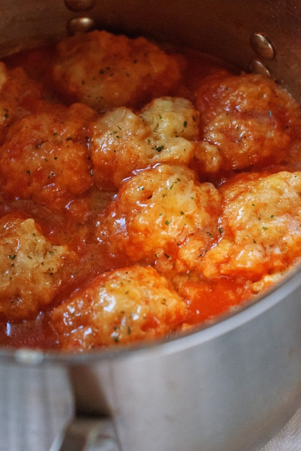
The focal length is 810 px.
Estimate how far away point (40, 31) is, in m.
0.452
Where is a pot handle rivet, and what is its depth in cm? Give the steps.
Position in the image: (80, 25)
Endpoints: (67, 28), (94, 22)
Apparent span = sqrt((94 - 67)^2 + (28 - 22)^2) = 28 px
Actual span ≈ 1.6 cm
Distance = focal length * actual span / apparent span = 810 * 1.6 / 28 = 46.3 cm
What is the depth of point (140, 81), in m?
0.430
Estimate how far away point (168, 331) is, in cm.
34.5
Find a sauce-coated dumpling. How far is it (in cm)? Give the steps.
Position in the image: (119, 310)
Endpoints: (53, 325), (177, 296)
Apparent span = sqrt((177 - 53)^2 + (325 - 296)^2) = 127 px
Actual span ≈ 5.4 cm
Distance = focal length * actual span / apparent span = 810 * 5.4 / 127 = 34.4 cm
